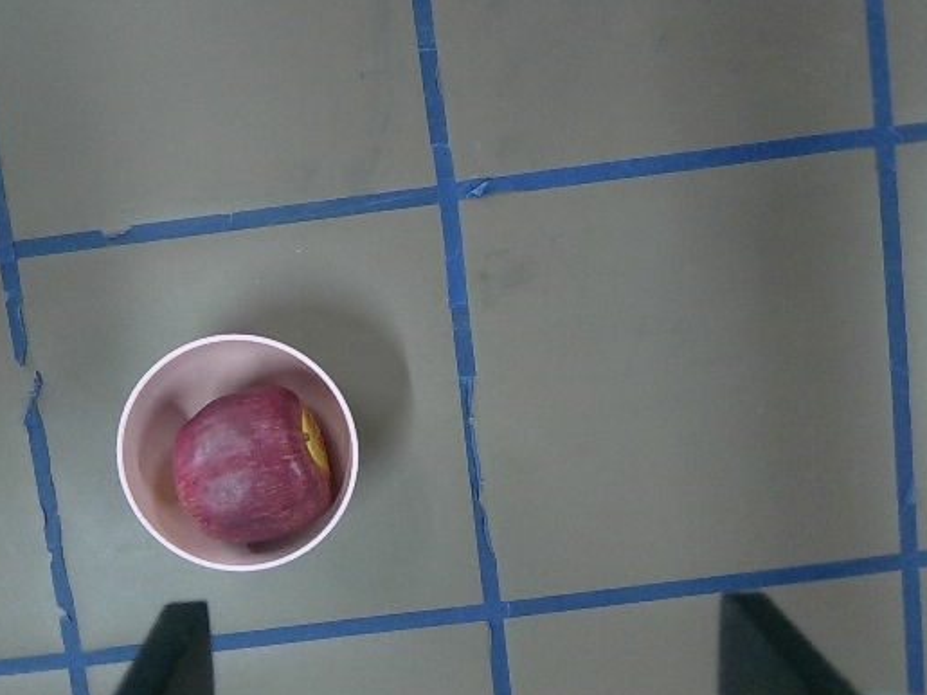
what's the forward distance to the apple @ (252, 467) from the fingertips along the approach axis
232 millimetres
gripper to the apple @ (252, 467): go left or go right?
left
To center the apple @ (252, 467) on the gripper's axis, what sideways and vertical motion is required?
left 83 millimetres, then down 38 millimetres
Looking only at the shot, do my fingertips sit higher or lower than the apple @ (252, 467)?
lower
